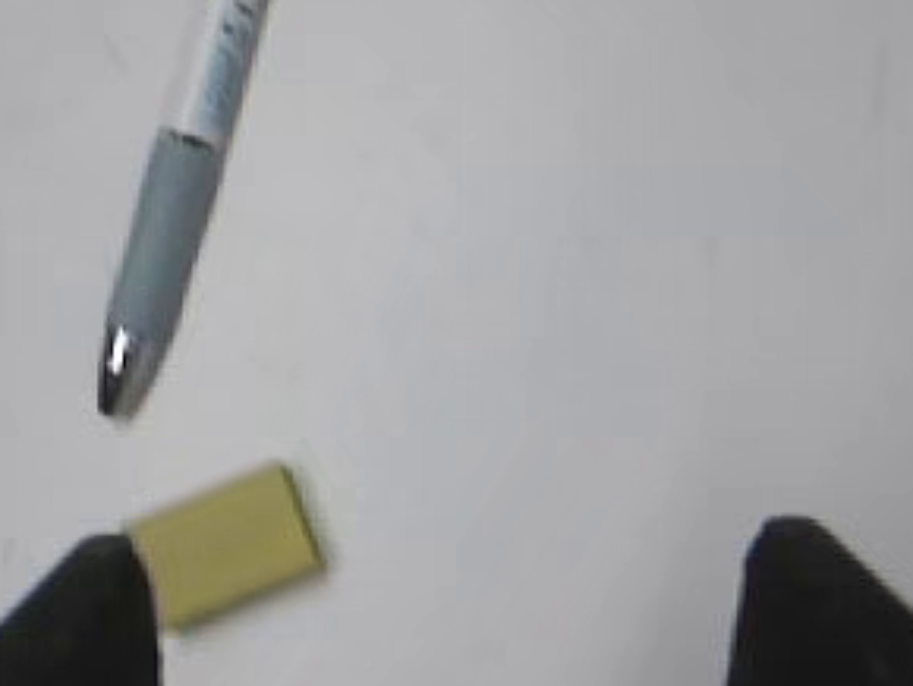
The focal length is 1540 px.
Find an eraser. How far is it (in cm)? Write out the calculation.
Position in the image: (215, 552)
Edge pixels: (204, 495), (248, 600)
Apparent size = sqrt((248 - 204)^2 + (600 - 495)^2) = 114 px
True size ≈ 1.9 cm
Depth = focal length * true size / apparent size = 1540 * 1.9 / 114 = 25.7 cm
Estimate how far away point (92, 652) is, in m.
0.100
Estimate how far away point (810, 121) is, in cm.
28.2
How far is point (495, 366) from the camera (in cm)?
27.7
